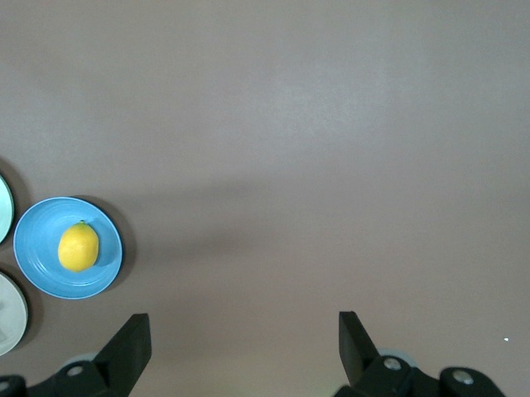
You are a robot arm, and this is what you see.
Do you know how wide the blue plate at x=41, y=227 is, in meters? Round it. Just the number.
0.19
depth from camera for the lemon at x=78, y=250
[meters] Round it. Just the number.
0.55
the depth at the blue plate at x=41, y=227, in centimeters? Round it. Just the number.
59
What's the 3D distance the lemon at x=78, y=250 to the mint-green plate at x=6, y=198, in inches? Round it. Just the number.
7
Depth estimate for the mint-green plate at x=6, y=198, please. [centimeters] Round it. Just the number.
57
